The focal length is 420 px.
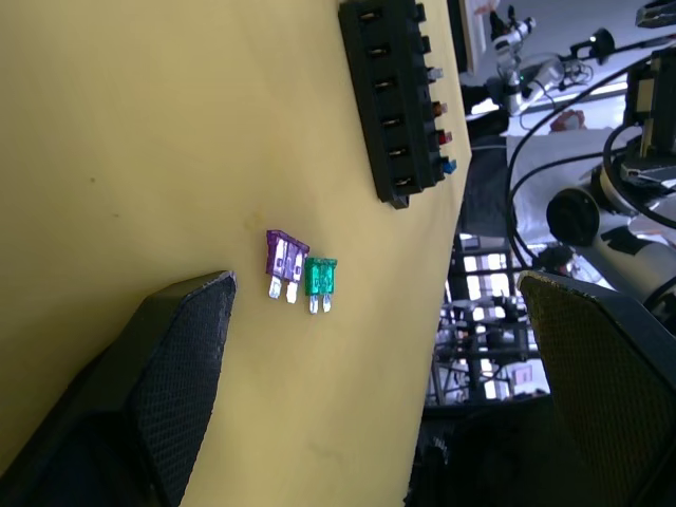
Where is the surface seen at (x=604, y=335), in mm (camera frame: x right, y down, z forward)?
(44, 14, 69)

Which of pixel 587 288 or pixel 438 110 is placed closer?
pixel 587 288

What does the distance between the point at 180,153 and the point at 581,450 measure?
9.8 cm

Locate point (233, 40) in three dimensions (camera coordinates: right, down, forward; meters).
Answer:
(-0.029, -0.057, 0.112)

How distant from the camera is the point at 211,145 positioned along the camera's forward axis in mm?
100

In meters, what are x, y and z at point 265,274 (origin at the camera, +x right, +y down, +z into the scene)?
(-0.020, 0.007, 0.114)

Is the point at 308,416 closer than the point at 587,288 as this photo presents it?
No

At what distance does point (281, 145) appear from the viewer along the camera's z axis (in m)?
0.129

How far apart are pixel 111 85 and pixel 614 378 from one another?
10.1 centimetres

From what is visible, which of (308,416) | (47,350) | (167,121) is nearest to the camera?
(47,350)

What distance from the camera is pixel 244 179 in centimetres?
11.1

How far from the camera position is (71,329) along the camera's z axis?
6.7 centimetres

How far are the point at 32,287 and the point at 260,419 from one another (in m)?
0.059

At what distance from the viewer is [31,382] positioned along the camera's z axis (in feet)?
0.200

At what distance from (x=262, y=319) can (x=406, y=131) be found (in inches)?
5.26

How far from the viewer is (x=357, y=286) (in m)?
0.170

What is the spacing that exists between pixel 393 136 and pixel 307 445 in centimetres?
14.7

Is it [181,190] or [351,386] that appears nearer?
[181,190]

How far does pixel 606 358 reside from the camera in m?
0.067

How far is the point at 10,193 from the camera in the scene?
0.201 feet

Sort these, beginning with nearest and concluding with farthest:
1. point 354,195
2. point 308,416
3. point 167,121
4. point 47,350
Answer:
point 47,350 → point 167,121 → point 308,416 → point 354,195

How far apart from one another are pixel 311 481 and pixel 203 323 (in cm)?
6.6

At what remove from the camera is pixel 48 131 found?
0.218 ft
